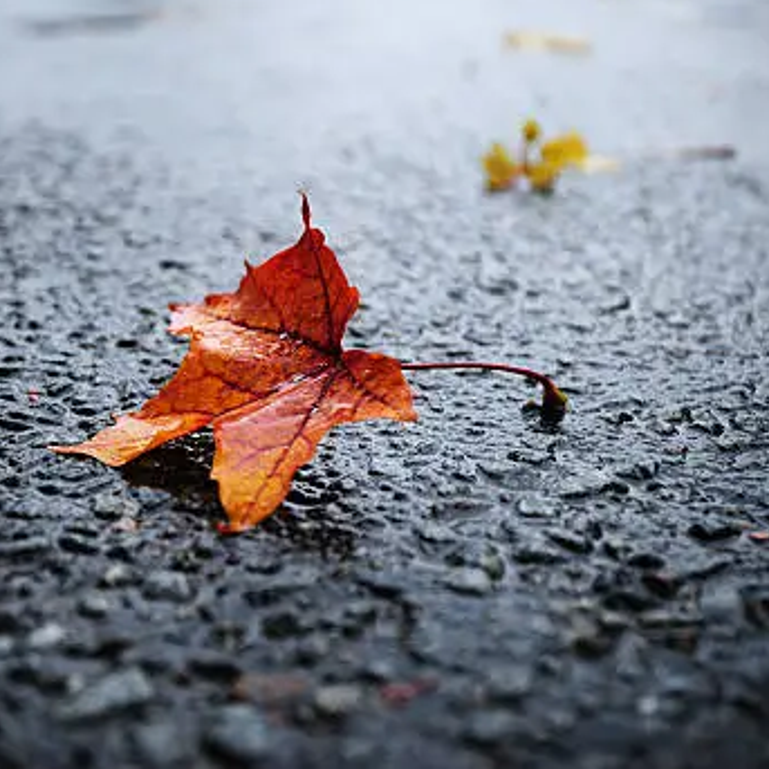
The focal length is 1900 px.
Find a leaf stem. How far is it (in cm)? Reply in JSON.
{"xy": [539, 377], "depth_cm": 47.3}
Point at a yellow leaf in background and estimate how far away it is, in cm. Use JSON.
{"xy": [545, 43], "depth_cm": 128.0}
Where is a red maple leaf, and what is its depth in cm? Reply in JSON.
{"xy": [267, 380], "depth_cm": 44.2}
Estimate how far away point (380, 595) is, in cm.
39.2
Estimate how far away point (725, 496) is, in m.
0.433
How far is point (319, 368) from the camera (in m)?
0.447
